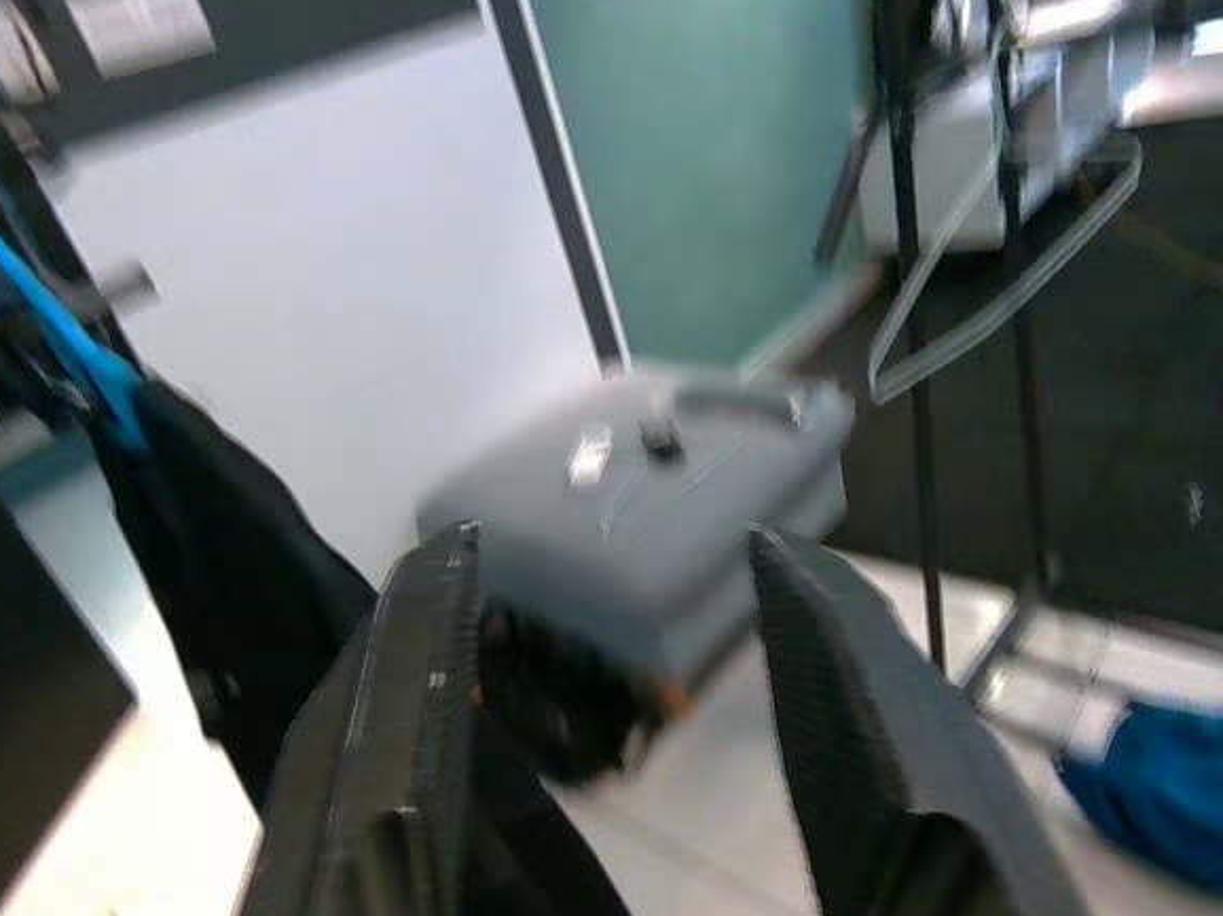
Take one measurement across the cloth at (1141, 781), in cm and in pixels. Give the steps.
Real size ≈ 15.5 cm
Endpoints: (1141, 703), (1141, 855)
Size in the image = 855 - 703 = 152 px
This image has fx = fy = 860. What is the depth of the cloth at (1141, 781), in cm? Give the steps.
Depth = focal length × real size / size in the image = 860 × 15.5 / 152 = 87.7 cm
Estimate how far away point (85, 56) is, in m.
1.053
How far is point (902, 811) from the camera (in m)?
0.067
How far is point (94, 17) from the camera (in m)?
1.052
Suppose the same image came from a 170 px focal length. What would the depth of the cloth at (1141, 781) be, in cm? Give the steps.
Depth = focal length × real size / size in the image = 170 × 15.5 / 152 = 17.3 cm
